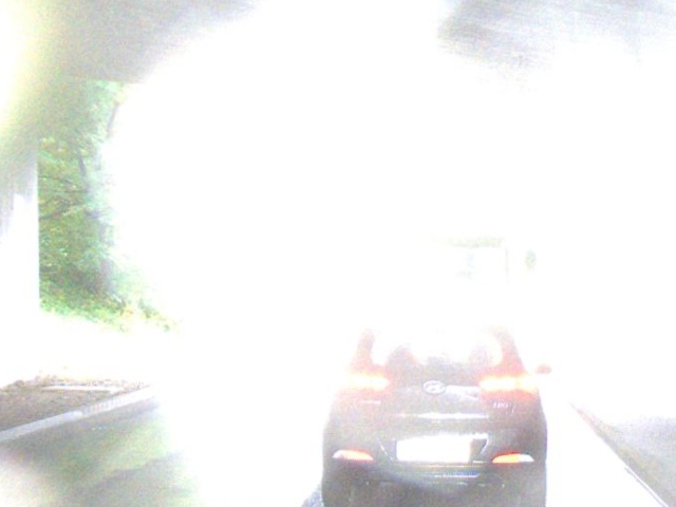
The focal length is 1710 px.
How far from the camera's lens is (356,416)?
12.2m

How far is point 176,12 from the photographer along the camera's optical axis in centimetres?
2425

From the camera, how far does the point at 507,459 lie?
1216cm

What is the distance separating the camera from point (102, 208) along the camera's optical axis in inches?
1434

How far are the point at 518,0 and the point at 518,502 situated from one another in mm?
12018

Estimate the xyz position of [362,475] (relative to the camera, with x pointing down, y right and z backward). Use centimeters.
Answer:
(152, 18, -1222)

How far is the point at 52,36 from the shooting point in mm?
26279

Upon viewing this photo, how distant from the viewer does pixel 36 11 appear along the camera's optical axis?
24.6m

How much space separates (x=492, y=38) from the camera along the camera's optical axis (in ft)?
83.3

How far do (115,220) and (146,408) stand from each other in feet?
39.4

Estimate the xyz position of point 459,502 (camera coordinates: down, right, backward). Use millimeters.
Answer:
(1692, 870, -12125)

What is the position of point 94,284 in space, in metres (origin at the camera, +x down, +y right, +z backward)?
(0.71, -5.71, -40.76)

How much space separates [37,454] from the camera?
1744 centimetres

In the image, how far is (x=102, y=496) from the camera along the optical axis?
1382cm
